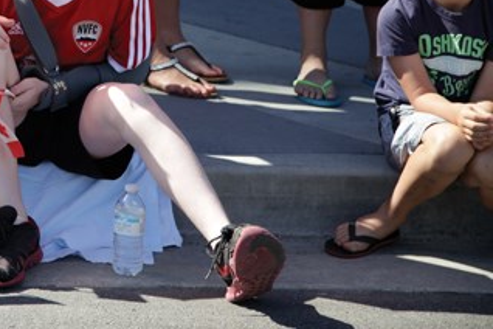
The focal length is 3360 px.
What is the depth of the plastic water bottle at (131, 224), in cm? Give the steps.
Opposite edges: (130, 183), (127, 276)
Real span ≈ 25.5 cm
Apparent span = √((130 − 127)² + (276 − 183)²) = 93 px
Distance from the camera = focal length × real span ÷ apparent span = 3360 × 25.5 ÷ 93 = 921.3 cm
